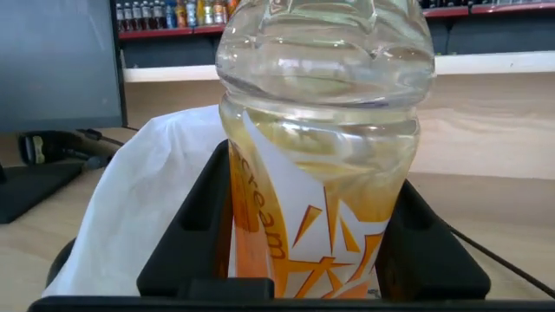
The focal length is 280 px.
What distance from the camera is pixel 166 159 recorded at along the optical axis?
10.37 inches

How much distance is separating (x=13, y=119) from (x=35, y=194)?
0.360 feet

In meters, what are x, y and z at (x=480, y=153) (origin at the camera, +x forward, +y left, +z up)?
(0.421, -0.306, 0.004)

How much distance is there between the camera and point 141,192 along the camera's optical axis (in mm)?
241

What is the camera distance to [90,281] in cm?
16.5

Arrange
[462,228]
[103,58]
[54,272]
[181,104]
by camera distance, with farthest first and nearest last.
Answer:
[181,104] → [103,58] → [462,228] → [54,272]

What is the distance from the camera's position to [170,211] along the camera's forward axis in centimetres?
28.5

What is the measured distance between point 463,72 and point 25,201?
569 millimetres

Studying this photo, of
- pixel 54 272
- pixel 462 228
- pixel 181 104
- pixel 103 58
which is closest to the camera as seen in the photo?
pixel 54 272

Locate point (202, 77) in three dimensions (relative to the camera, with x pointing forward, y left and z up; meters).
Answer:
(0.369, 0.095, 0.102)

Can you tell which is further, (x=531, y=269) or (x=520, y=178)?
(x=520, y=178)

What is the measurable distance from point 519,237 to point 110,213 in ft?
1.271

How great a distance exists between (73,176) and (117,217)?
0.358m

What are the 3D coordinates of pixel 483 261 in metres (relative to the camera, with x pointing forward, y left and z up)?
(0.268, -0.197, -0.100)

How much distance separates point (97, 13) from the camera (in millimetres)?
382

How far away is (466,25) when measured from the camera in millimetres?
1558

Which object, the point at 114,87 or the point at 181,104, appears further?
the point at 181,104

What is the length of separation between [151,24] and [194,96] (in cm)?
161.9

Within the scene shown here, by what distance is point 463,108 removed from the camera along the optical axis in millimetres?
405

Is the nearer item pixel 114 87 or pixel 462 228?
pixel 462 228

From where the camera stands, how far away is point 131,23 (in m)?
1.798

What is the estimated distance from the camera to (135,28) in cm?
180.7

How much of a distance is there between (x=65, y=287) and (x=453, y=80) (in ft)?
1.537
